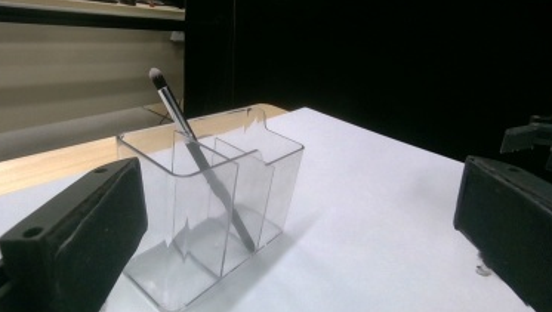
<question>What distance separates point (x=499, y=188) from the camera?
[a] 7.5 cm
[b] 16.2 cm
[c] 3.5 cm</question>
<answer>[a] 7.5 cm</answer>
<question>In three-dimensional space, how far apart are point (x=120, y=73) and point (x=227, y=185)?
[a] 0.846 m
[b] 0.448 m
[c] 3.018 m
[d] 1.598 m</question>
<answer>[d] 1.598 m</answer>
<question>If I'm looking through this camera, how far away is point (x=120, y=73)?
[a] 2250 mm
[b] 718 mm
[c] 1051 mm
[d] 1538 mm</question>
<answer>[d] 1538 mm</answer>
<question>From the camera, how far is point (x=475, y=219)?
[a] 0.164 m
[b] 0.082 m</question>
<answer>[b] 0.082 m</answer>
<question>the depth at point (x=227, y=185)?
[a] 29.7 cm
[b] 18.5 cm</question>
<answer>[b] 18.5 cm</answer>
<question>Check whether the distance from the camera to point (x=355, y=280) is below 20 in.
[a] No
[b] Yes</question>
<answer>[b] Yes</answer>
